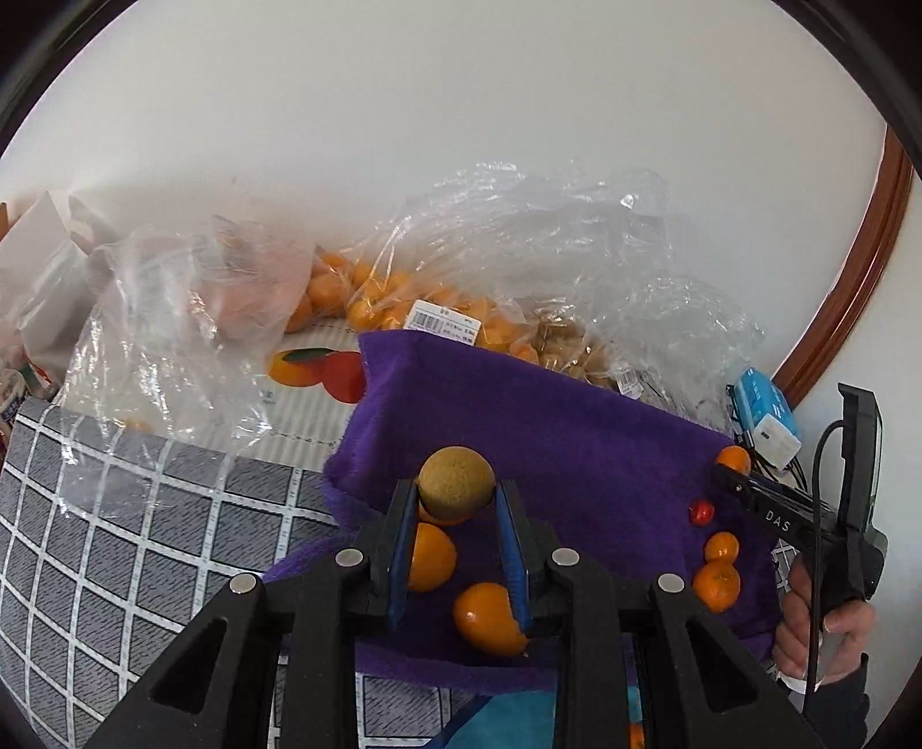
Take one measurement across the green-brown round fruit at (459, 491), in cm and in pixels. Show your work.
True size ≈ 2.5 cm
Edge pixels: (434, 453), (474, 513)
Size in the image = √((474 - 434)² + (513 - 453)²) = 72 px
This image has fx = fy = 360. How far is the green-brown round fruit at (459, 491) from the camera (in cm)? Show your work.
Depth = focal length · true size / size in the image = 360 · 2.5 / 72 = 12.5 cm
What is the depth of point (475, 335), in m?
0.270
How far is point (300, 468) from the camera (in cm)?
18.7
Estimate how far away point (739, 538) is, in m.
0.221
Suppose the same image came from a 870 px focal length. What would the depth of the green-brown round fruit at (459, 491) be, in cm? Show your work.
Depth = focal length · true size / size in the image = 870 · 2.5 / 72 = 30.2 cm
